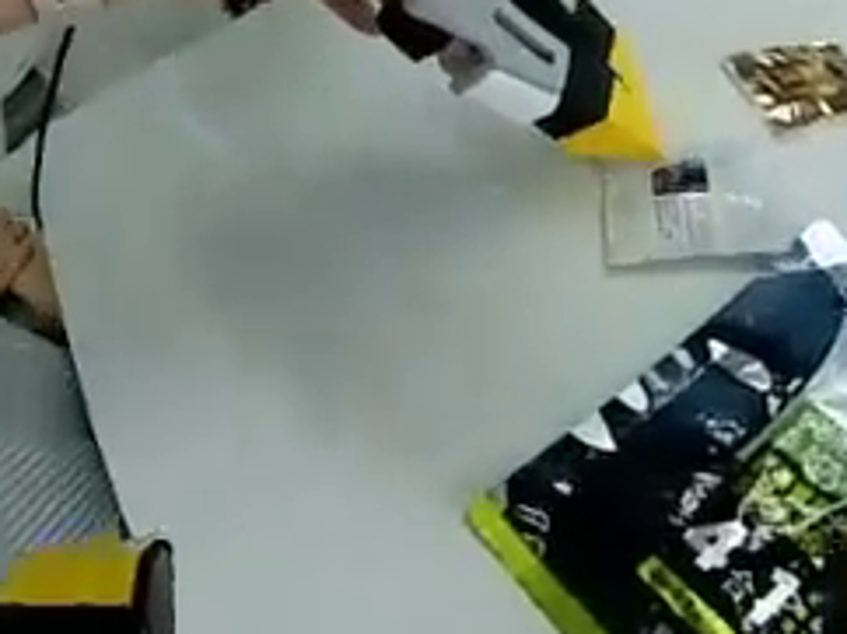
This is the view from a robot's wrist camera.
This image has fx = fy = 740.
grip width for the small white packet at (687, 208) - 6.5 cm
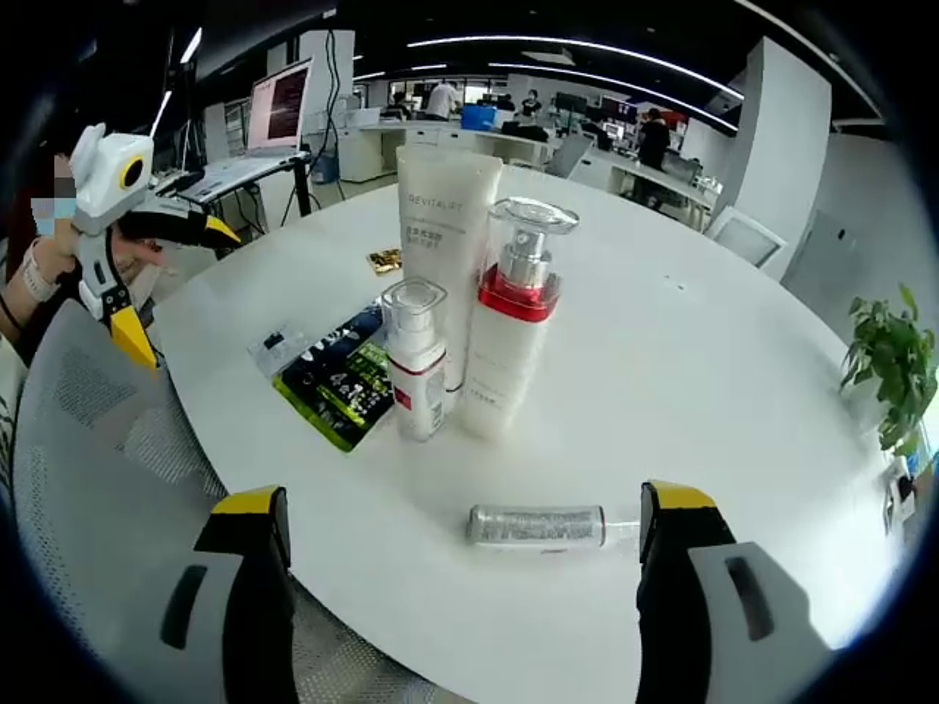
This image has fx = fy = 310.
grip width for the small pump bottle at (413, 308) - 3.0 cm
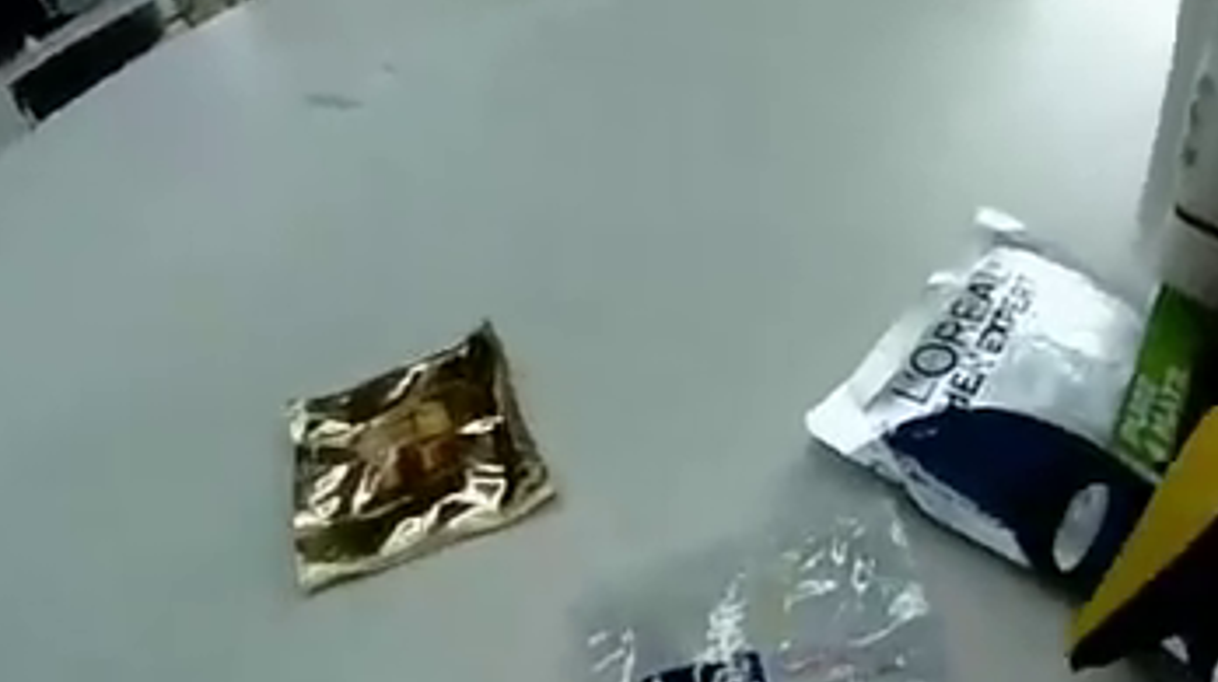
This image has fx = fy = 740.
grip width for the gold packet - 6.2 cm
